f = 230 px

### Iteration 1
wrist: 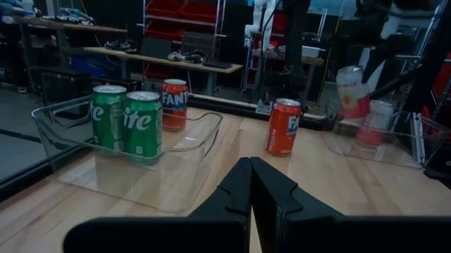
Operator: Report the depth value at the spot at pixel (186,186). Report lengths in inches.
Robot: 15.1 inches
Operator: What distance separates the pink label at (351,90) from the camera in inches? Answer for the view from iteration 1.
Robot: 21.2 inches
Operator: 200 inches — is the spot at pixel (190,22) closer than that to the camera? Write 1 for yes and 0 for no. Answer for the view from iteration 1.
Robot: 1

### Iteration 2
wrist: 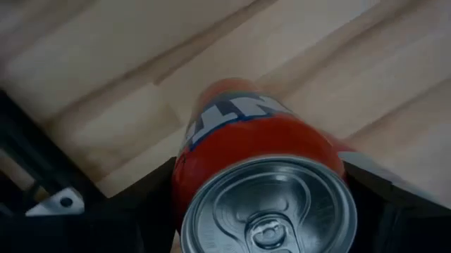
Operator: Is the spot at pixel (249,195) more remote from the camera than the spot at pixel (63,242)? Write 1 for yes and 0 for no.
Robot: 1
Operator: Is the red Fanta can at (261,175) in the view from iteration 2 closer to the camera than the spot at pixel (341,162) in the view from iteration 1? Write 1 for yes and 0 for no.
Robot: 1
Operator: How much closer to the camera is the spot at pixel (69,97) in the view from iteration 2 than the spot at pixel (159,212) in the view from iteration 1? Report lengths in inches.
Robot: 5.2 inches

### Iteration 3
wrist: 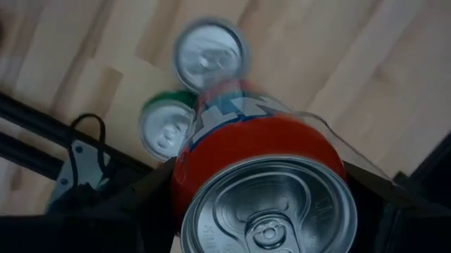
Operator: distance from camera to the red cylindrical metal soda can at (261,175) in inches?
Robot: 2.7 inches

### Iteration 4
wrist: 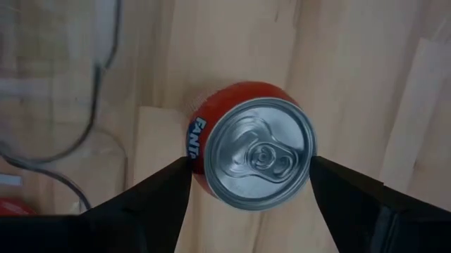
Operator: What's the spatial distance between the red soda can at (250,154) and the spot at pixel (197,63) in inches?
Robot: 5.1 inches
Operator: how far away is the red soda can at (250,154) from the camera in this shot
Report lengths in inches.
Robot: 4.0 inches
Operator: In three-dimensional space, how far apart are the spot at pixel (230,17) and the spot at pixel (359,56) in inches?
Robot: 5.3 inches
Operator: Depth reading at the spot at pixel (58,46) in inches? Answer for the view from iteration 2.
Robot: 6.9 inches
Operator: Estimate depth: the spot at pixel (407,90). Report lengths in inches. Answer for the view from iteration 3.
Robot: 12.5 inches
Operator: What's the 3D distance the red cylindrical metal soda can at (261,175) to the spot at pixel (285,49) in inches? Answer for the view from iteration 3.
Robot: 10.3 inches
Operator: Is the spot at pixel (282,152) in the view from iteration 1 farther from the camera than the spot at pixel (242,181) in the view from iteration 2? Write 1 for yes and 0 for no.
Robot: 1
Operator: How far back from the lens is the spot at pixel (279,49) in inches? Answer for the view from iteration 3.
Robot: 11.5 inches
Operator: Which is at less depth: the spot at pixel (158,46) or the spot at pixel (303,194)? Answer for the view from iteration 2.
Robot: the spot at pixel (303,194)
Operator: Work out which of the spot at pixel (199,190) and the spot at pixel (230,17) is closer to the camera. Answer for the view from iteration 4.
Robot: the spot at pixel (230,17)
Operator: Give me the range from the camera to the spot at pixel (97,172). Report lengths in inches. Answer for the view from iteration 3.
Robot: 11.9 inches
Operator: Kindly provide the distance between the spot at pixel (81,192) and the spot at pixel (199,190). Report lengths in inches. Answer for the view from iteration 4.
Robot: 4.4 inches
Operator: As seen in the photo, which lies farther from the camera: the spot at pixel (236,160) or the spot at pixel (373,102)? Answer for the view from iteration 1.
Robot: the spot at pixel (373,102)
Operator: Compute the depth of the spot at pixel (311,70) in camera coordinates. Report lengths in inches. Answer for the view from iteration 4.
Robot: 8.7 inches
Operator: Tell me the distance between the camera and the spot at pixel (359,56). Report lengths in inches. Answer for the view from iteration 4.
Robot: 8.9 inches
